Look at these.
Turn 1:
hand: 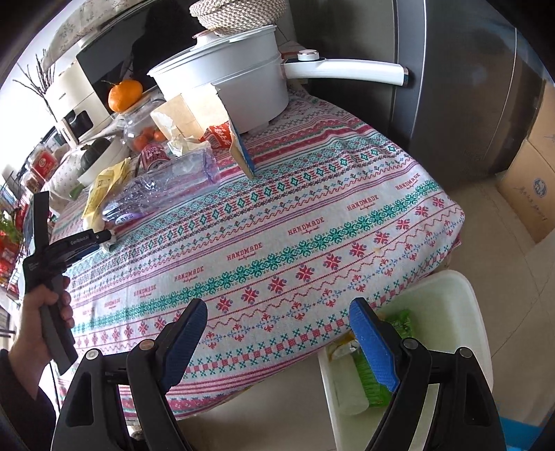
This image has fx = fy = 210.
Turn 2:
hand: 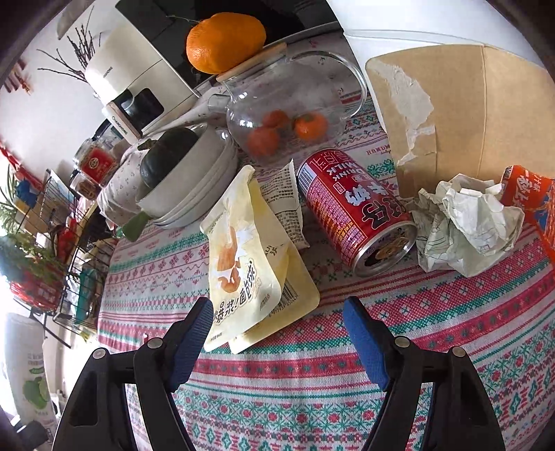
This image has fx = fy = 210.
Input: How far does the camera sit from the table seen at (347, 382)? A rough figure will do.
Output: About 4 inches.
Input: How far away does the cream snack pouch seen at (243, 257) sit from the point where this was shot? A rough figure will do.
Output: Roughly 5 inches.
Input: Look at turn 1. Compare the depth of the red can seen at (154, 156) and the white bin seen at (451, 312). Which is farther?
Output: The red can is further away.
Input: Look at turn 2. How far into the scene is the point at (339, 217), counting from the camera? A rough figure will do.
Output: Its depth is about 4 inches.
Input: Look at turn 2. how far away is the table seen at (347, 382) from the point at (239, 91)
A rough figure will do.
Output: Looks like 11 inches.
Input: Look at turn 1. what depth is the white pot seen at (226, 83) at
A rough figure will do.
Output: Somewhere near 9 inches.
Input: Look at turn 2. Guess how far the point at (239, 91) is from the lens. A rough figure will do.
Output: 7 inches.
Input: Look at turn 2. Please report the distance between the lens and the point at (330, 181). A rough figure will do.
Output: That's 5 inches.
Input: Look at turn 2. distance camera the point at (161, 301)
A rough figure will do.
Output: It's 9 inches away.
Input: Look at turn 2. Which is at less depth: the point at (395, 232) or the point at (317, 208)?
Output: The point at (395, 232) sits closer.
